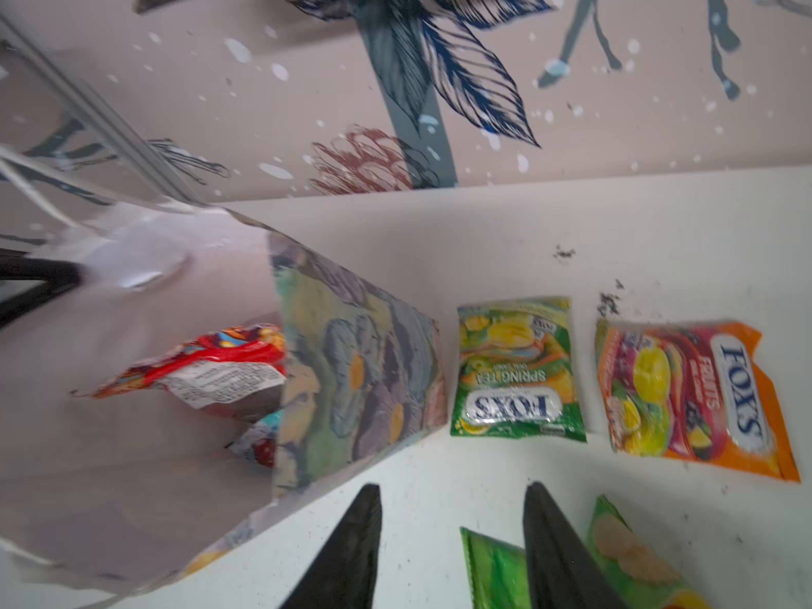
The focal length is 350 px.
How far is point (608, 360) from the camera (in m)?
0.347
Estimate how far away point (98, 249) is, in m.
0.214
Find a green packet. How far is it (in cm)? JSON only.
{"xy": [517, 399], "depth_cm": 35.4}
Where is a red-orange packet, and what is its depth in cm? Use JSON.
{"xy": [692, 405], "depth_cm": 30.7}
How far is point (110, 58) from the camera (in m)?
0.566
